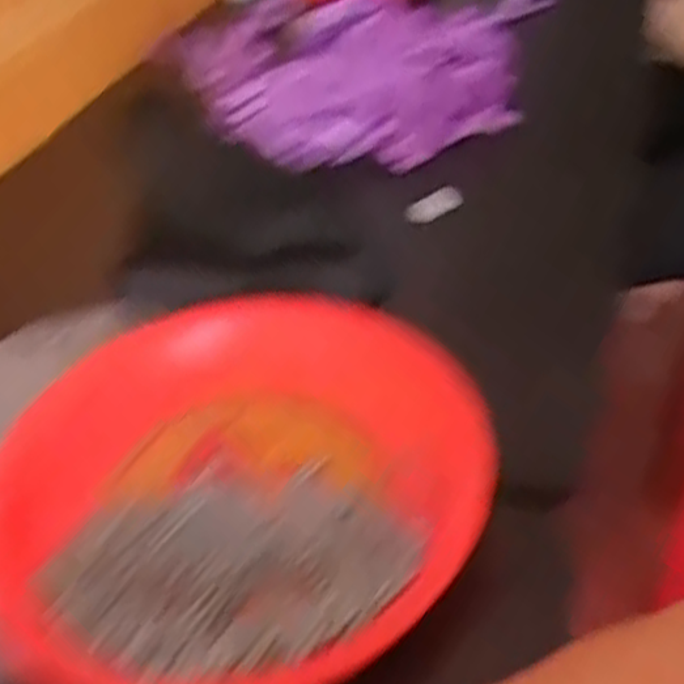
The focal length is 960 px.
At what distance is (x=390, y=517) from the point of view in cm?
43.7

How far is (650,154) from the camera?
1187 millimetres

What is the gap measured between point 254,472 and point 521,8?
0.736 m

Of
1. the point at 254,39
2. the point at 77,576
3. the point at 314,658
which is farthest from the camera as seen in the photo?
the point at 254,39

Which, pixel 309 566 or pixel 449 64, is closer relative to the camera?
pixel 309 566

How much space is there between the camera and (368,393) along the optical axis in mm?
468

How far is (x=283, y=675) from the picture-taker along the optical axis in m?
0.371

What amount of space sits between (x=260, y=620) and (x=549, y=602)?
124 mm

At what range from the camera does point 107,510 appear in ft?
1.434

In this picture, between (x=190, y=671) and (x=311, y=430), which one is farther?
(x=311, y=430)

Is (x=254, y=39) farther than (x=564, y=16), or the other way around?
(x=564, y=16)

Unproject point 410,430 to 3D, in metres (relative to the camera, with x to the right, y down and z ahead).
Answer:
(0.032, 0.042, 0.457)

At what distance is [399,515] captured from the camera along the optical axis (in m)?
0.436

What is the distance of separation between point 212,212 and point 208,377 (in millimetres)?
137

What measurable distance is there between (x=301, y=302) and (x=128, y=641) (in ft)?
0.614

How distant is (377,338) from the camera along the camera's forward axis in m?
0.483

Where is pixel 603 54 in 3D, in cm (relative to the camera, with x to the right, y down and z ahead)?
(31.0, -34.1, 112.0)

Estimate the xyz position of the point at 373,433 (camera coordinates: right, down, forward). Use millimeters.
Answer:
(15, 44, 459)

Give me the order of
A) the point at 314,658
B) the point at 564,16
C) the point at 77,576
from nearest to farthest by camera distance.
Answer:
the point at 314,658 → the point at 77,576 → the point at 564,16

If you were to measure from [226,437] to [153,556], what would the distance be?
6.4 centimetres

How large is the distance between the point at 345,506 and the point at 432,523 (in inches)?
1.60

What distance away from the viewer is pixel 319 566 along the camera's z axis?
0.429m

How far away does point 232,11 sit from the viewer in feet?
3.384
